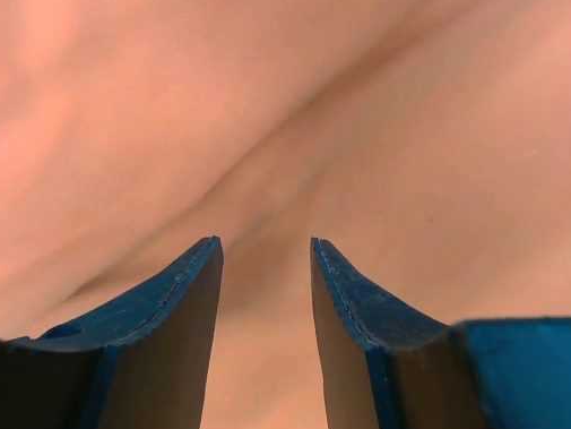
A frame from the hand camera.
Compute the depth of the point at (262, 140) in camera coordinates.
0.186 m

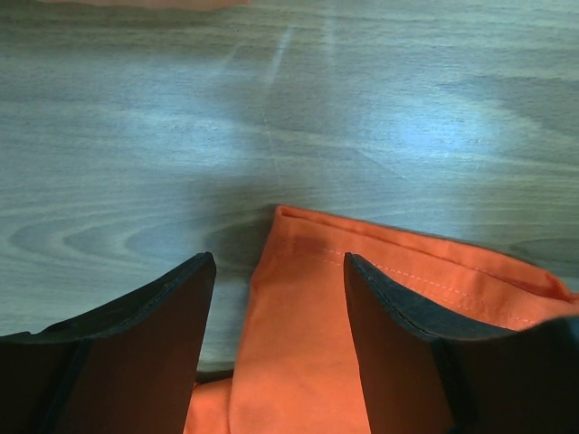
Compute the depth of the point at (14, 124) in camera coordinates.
0.145 m

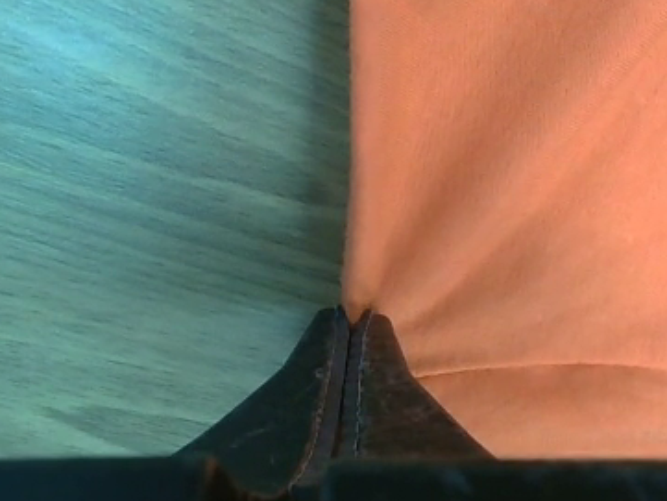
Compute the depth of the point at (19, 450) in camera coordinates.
0.171 m

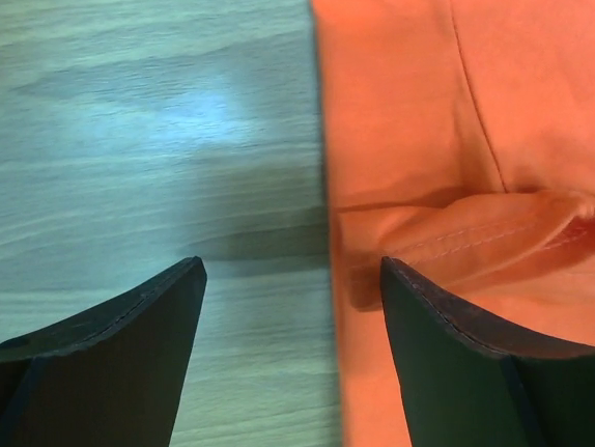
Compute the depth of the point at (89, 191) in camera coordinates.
0.169 m

